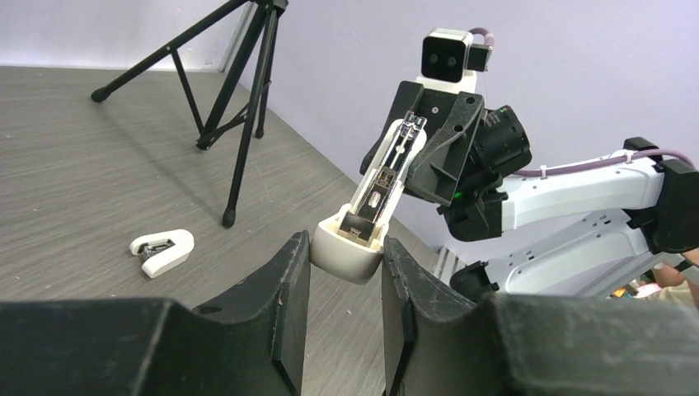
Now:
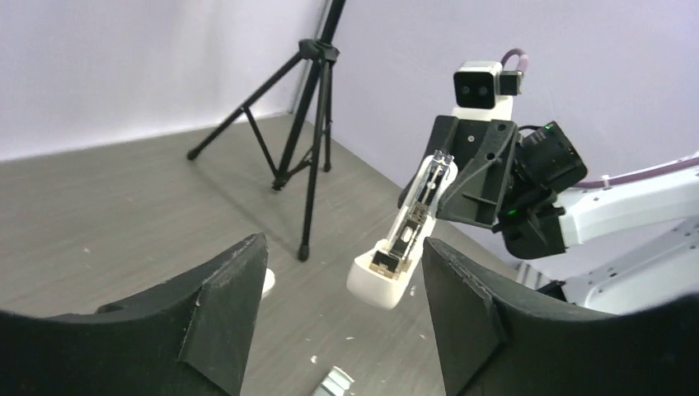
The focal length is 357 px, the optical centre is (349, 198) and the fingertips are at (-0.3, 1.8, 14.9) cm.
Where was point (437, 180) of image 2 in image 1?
[407, 144]
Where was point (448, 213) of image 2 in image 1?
[416, 181]
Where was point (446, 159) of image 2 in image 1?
[417, 123]
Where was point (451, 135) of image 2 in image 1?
[416, 103]
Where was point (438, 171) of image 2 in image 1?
[408, 135]
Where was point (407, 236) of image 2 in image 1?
[375, 201]
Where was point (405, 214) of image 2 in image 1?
[372, 177]
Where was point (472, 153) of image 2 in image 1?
[438, 124]
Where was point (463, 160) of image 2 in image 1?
[429, 130]
